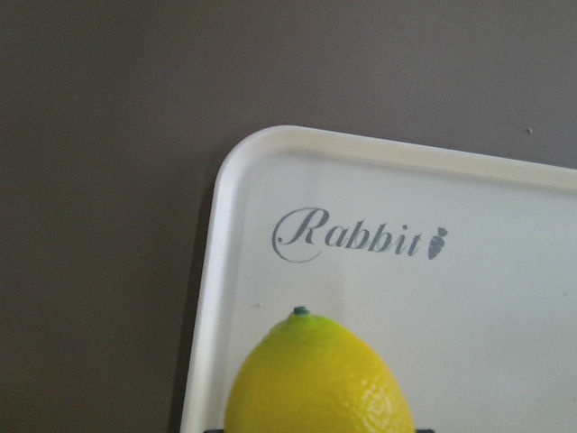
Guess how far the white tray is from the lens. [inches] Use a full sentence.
From the look of it, the white tray is 8.4 in from the camera.
